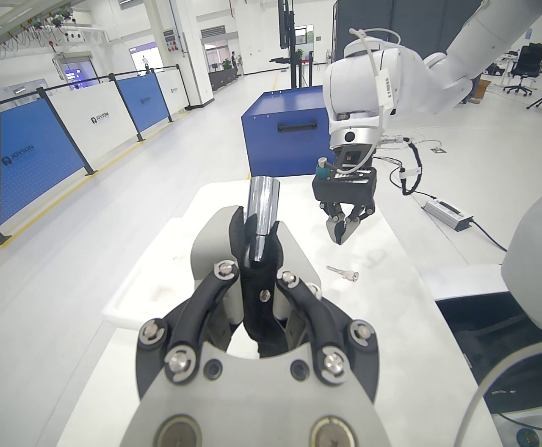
[request] Is the distance from the camera to the small silver key at (346, 273) greater than the distance to the lock at (263, 204)? True or false?
[reply] True.
[request] Is the distance from the camera to the surface at (148, 28) greater than the distance to the surface at (51, 105)? True or false?
[reply] True.
[request] Is the distance from the camera to the surface at (267, 330) greater than the distance to the surface at (277, 156)? True or false?
[reply] False.
[request] Is the distance from the camera to the surface at (308, 25) greater than the distance to the surface at (83, 80)? True or false?
[reply] True.
[request] For the log: distance between the surface at (277, 156) and the lock at (263, 204)?
[reply] 0.73 m.
